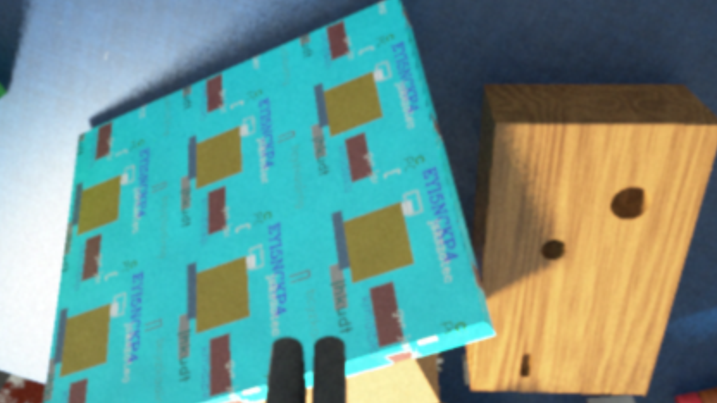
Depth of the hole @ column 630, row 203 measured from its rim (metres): 0.01 meters
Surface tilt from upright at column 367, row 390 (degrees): 90 degrees
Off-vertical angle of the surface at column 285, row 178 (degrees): 29 degrees
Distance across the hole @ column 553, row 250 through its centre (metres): 0.01 meters
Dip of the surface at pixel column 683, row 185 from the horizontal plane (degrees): 0 degrees
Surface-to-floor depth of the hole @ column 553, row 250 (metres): 0.01 meters
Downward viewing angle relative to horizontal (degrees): 57 degrees
